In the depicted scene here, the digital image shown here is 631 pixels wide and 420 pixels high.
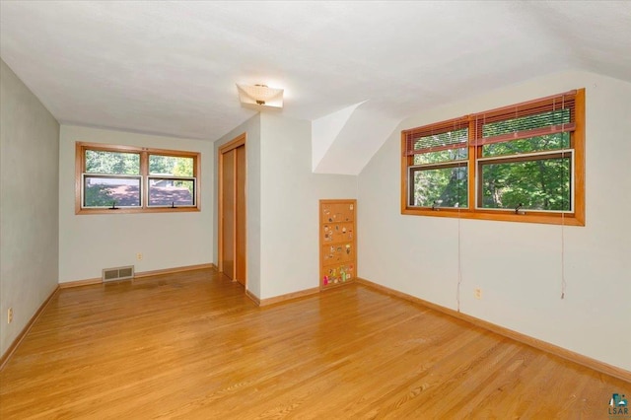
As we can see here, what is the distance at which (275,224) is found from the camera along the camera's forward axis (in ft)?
12.0

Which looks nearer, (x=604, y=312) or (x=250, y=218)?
(x=604, y=312)

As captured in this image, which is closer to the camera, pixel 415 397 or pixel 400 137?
pixel 415 397

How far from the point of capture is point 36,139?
10.0 ft

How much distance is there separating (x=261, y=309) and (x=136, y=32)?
288 cm

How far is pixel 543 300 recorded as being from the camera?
99.8 inches

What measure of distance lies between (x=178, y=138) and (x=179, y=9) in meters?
3.76

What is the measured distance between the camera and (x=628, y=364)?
6.91ft

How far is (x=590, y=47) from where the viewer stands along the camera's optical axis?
1774 mm

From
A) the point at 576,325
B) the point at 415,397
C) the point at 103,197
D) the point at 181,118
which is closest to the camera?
the point at 415,397

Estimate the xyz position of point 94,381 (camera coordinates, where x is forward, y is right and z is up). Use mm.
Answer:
(2072, -1616, -1249)

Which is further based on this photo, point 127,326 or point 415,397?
point 127,326

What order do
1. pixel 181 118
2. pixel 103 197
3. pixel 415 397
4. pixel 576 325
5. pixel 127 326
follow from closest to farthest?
pixel 415 397 → pixel 576 325 → pixel 127 326 → pixel 181 118 → pixel 103 197

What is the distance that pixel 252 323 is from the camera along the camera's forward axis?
303 centimetres

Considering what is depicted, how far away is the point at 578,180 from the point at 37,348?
486 cm

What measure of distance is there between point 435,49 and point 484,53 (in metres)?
0.38

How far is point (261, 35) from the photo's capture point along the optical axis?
5.93 feet

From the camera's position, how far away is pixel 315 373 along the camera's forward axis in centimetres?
218

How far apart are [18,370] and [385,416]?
274 cm

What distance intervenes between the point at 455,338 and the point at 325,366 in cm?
134

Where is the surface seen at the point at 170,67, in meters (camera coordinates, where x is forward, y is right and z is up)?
(2.28, -1.17, 1.14)

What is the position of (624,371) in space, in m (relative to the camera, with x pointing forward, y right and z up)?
(2.12, 2.31, -1.20)

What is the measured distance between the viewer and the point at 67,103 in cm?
316
